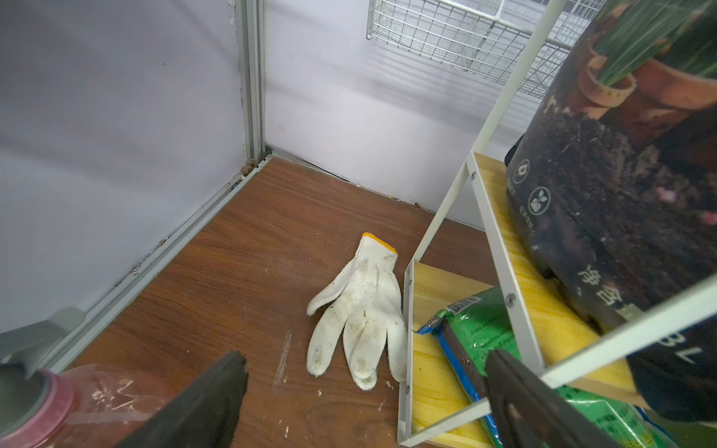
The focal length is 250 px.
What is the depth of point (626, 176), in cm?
11.1
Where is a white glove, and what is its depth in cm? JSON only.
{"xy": [364, 311], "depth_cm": 31.2}
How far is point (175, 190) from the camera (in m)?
0.379
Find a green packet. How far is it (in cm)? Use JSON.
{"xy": [469, 327], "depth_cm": 24.6}
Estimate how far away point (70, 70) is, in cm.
21.8
